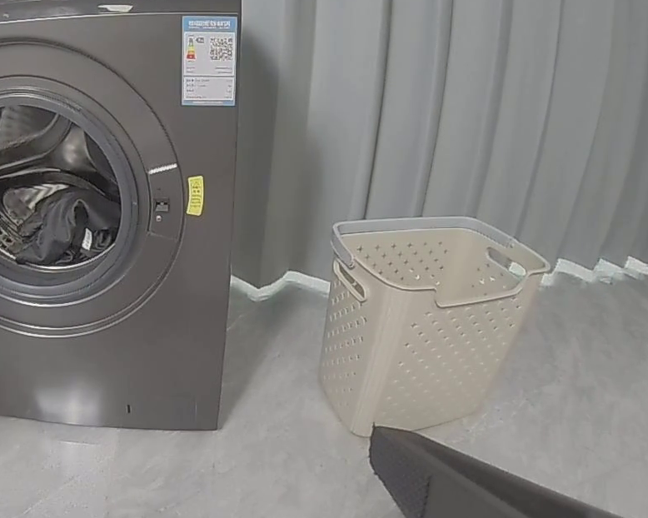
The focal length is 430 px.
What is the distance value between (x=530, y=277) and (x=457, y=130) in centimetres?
58.6

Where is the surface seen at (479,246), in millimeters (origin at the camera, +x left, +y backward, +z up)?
(-344, -993, 23)

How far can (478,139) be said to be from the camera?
4.162 feet

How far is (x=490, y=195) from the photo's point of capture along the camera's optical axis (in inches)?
54.36

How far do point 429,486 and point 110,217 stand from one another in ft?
2.11

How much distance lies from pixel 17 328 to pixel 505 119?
1.35 m

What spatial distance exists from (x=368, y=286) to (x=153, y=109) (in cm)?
43.5

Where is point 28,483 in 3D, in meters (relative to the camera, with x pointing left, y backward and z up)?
(0.457, -0.570, -0.401)

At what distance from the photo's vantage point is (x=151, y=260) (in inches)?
22.77

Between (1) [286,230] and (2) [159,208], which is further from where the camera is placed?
(1) [286,230]

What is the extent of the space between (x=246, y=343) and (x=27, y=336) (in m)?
0.55

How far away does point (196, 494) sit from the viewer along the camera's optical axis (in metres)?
0.66

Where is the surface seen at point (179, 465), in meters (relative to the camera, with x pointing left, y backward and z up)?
(0.229, -0.701, -0.371)

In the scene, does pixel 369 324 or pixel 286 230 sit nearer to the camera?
pixel 369 324

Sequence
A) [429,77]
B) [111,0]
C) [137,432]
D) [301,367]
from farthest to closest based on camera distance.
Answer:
[429,77], [301,367], [137,432], [111,0]

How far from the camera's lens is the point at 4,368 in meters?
0.60

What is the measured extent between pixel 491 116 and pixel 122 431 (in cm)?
123.9

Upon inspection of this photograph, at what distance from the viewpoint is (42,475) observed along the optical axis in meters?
0.59

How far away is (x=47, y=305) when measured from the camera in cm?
56.9

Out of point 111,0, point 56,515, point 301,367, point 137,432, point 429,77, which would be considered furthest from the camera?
point 429,77

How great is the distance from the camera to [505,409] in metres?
0.99

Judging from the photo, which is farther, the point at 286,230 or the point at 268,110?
the point at 286,230

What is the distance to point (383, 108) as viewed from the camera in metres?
1.17
